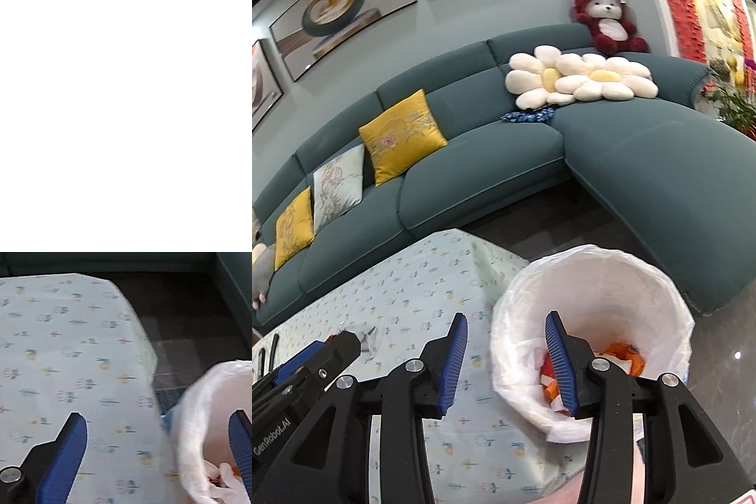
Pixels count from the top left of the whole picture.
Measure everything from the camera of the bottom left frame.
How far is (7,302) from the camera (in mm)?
430

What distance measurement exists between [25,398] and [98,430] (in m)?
0.096

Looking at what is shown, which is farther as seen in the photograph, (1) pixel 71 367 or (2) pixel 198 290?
(2) pixel 198 290

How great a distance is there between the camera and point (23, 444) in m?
0.312

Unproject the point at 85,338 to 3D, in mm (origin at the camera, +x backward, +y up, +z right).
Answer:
(-408, 54, -57)

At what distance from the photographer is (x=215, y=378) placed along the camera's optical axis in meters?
0.345

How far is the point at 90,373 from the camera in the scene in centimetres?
37.8

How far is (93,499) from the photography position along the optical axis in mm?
290

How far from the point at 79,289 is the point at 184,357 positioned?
601 mm

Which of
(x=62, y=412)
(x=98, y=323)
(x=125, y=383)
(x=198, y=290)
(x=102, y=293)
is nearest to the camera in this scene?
(x=62, y=412)

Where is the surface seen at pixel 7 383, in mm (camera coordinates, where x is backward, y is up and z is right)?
(-352, -10, -148)

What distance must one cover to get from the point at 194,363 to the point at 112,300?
58.7cm

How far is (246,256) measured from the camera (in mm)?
755

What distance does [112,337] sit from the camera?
0.417 m

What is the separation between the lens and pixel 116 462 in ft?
1.040

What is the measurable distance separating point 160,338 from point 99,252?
0.374 meters

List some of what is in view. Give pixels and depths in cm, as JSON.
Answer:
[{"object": "floral cloth", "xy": [40, 334], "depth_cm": 40.3}]

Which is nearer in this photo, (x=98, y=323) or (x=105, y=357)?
(x=105, y=357)
